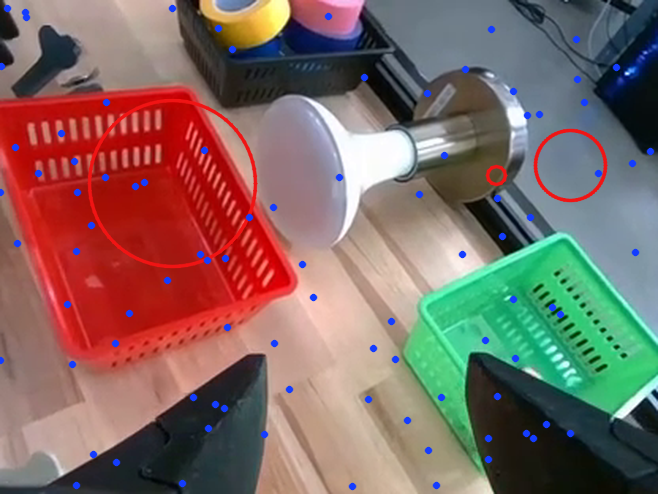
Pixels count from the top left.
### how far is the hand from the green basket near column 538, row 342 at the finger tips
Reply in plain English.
I'd put it at 30.3 centimetres.

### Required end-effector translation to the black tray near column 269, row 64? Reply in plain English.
Move 5.3 centimetres to the left, 7.5 centimetres up and 30.6 centimetres forward.

